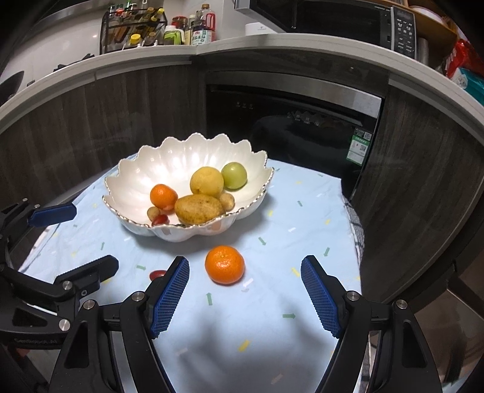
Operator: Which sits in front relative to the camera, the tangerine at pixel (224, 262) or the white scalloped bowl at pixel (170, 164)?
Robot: That would be the tangerine.
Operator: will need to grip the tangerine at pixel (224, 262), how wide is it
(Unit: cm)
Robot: roughly 4.4 cm
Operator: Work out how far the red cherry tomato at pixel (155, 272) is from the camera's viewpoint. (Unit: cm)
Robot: That's 19.6 cm.
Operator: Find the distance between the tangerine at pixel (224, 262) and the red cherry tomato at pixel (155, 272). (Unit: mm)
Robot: It's about 87 mm.
